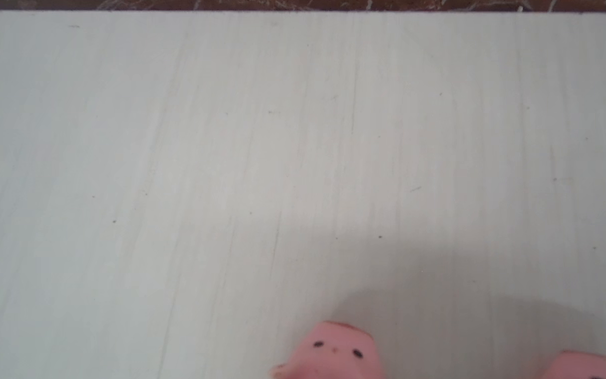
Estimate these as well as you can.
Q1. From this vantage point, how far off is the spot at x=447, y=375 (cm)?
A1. 10.2 centimeters

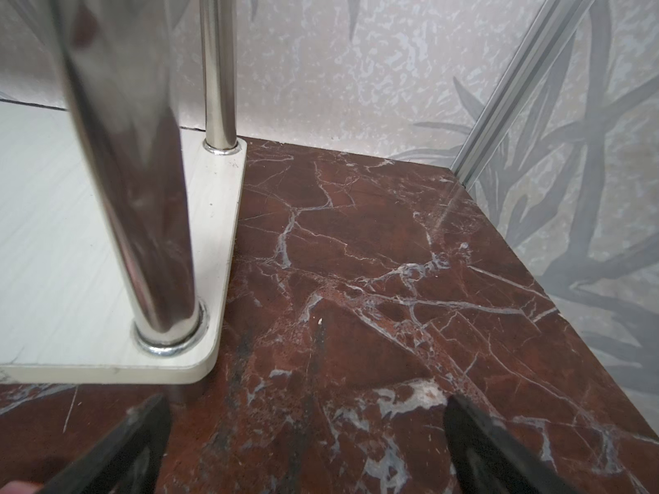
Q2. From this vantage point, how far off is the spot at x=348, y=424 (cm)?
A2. 17.2 centimeters

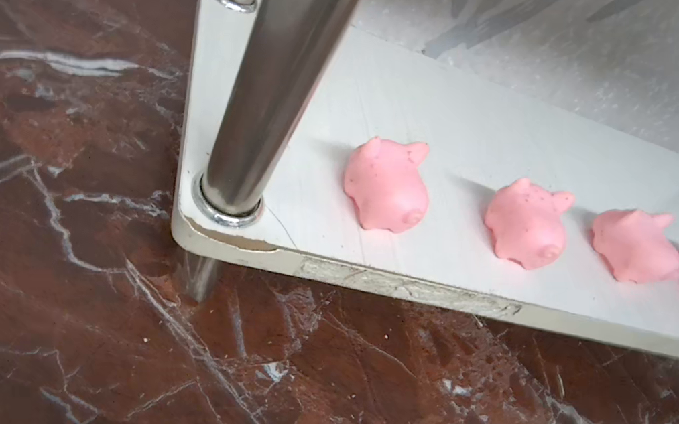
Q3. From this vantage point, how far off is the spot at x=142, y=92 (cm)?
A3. 29.5 centimeters

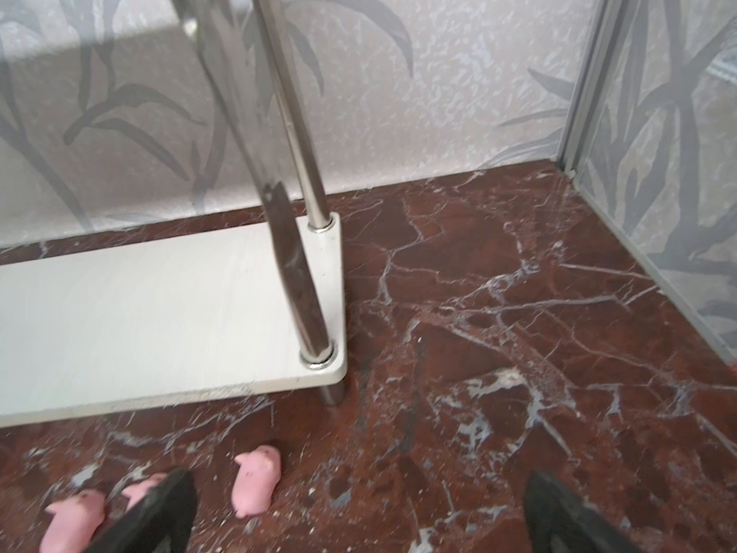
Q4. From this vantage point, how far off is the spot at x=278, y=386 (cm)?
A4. 26.8 centimeters

